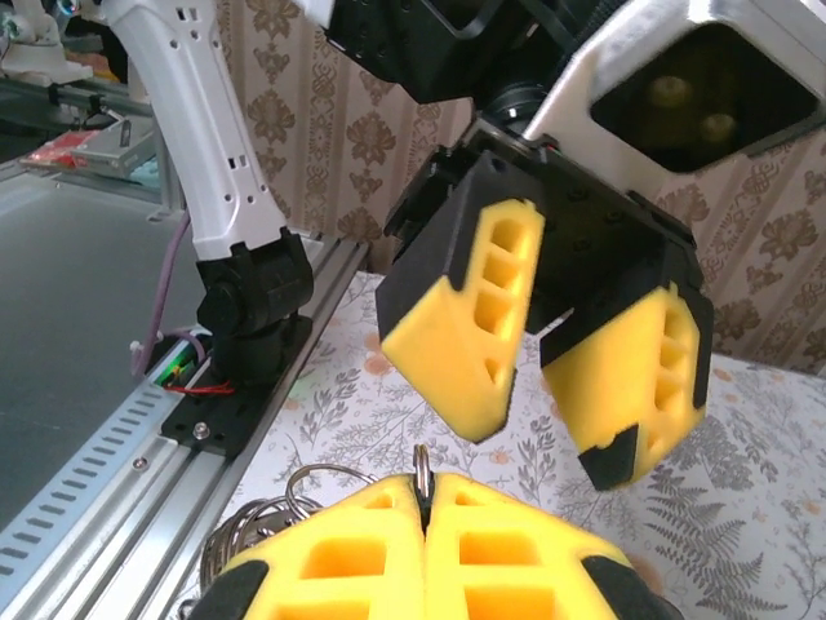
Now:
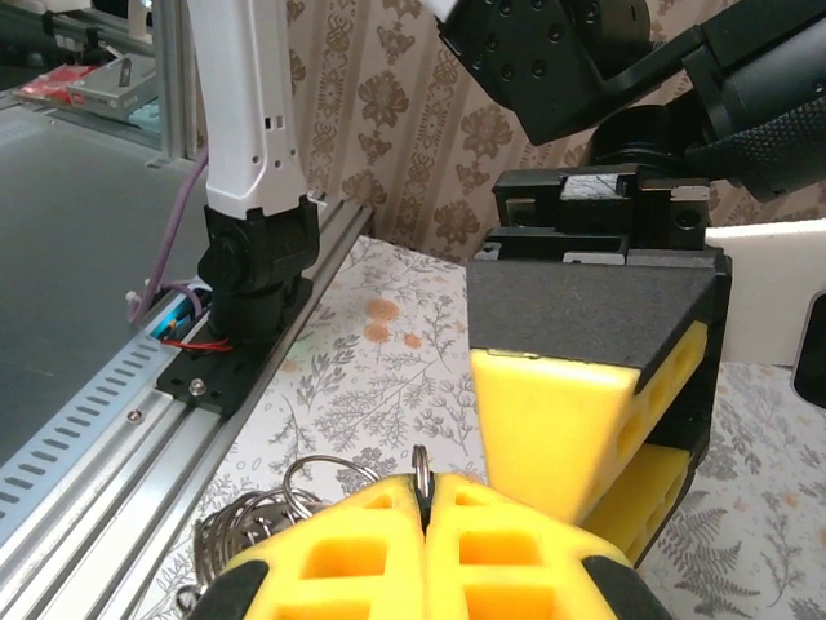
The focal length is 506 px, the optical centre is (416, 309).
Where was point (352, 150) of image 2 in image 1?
[345, 189]
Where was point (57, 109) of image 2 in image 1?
[62, 172]
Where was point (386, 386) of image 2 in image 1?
[389, 418]
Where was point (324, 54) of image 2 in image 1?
[311, 101]
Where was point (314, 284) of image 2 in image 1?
[313, 322]
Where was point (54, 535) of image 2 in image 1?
[62, 589]
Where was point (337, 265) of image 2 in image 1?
[336, 301]
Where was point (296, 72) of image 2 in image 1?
[285, 120]
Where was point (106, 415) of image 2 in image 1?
[112, 464]
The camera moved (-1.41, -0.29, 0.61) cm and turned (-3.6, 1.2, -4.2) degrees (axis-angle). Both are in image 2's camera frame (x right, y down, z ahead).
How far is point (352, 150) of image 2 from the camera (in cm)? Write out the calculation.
Same point in image 1: (345, 189)
Lens distortion: small
Corrected for the turn = (345, 189) rotated by (3.6, -1.2, 4.2) degrees = (343, 149)
Shift in x = 343 - 352 = -9 px, too small to triangulate
Estimated depth ≈ 70.2 cm
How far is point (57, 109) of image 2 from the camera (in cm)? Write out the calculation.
Same point in image 1: (62, 172)
Lens distortion: small
Corrected for the turn = (62, 172) rotated by (3.6, -1.2, 4.2) degrees = (51, 108)
Shift in x = 51 - 57 = -6 px, too small to triangulate
Estimated depth ≈ 74.9 cm
